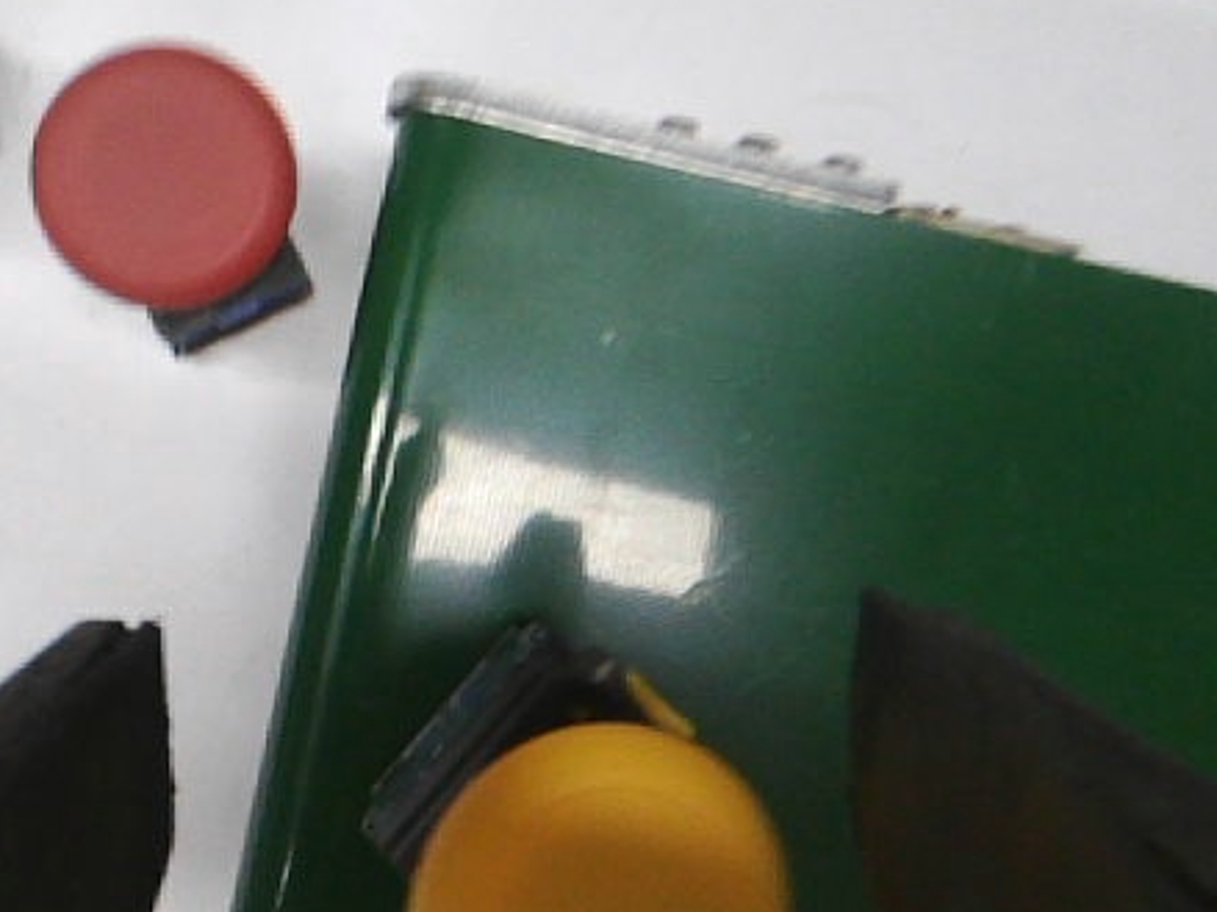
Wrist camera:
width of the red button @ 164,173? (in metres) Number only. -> 0.037
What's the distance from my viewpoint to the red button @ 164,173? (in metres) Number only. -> 0.197
